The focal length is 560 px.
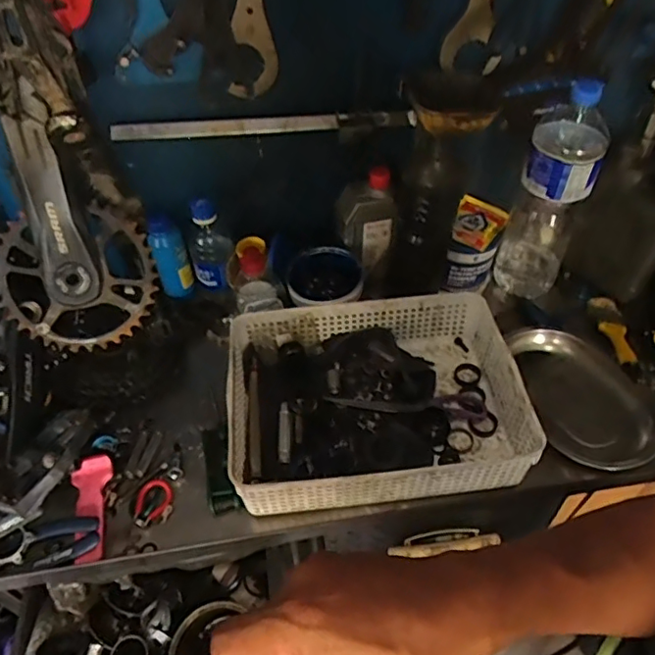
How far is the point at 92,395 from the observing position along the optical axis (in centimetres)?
68.3

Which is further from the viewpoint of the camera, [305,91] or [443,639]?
[305,91]

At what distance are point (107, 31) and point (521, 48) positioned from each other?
1.562ft

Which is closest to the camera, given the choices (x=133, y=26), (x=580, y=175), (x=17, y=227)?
(x=17, y=227)

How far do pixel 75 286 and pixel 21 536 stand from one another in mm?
298

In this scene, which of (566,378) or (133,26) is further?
(566,378)

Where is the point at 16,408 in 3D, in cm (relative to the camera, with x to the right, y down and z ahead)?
(-35.1, 9.1, 62.9)

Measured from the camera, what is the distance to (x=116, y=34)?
22.79 inches

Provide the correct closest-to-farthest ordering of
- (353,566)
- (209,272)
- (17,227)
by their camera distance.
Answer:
(353,566), (17,227), (209,272)

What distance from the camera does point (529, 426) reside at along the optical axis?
60.4 cm

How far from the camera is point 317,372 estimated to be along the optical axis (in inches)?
28.41

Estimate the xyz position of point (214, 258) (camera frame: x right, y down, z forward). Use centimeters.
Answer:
(-15.7, -9.6, 77.4)

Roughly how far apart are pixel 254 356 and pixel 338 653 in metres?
0.489

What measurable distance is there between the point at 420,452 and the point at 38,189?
1.532 feet

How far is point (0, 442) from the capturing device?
65.0 centimetres

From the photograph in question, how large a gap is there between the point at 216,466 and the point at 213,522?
0.200 feet

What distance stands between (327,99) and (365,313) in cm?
28.4

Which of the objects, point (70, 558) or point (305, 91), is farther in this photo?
point (305, 91)

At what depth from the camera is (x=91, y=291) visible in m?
0.491

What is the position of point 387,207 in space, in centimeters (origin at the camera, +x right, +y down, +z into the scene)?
(8.2, -16.3, 75.9)

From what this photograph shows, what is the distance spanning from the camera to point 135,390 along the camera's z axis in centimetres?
70.7

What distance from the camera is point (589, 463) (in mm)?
627

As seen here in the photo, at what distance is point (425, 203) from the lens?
672mm
